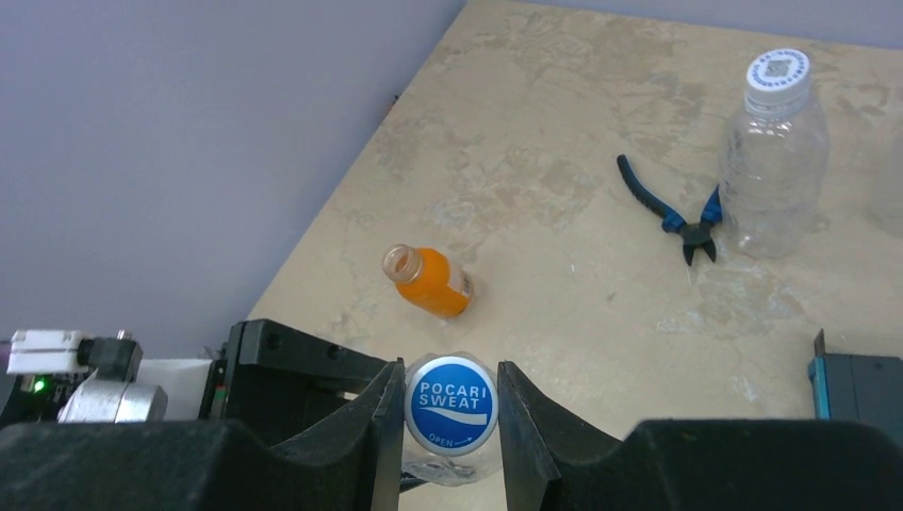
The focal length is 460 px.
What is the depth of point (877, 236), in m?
0.379
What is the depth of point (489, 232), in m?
0.573
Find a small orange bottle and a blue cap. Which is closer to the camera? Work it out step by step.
Small orange bottle: at (433, 284), depth ≈ 48.8 cm
Blue cap: at (449, 393), depth ≈ 12.1 cm
Compare the depths: 12.1 < 48.8
Answer: blue cap
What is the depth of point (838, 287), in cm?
38.0
